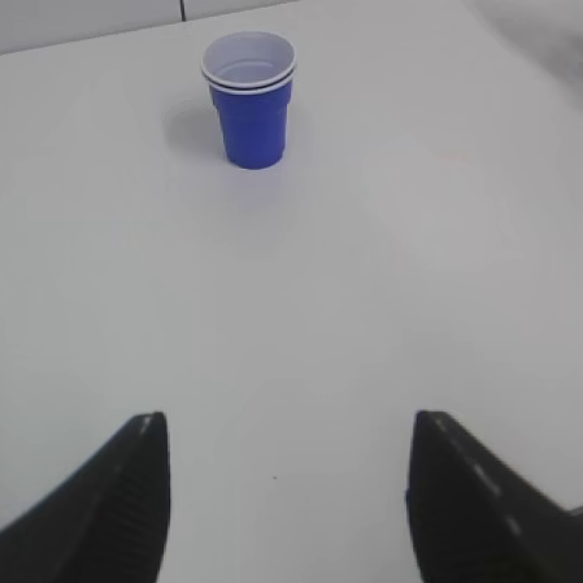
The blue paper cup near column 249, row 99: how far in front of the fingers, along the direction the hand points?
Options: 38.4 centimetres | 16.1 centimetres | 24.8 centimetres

38.4 centimetres

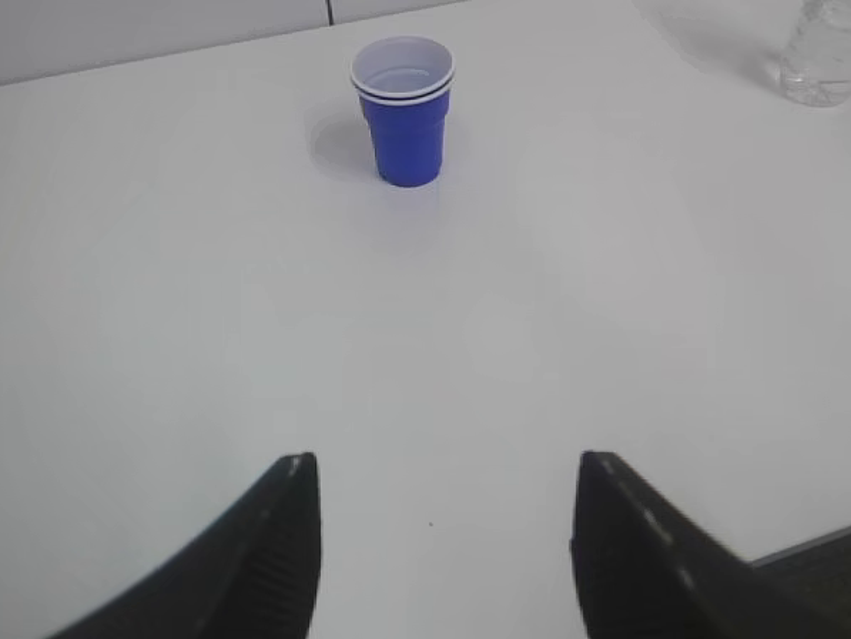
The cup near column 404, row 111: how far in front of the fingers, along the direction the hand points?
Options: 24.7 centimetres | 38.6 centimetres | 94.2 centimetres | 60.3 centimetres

38.6 centimetres

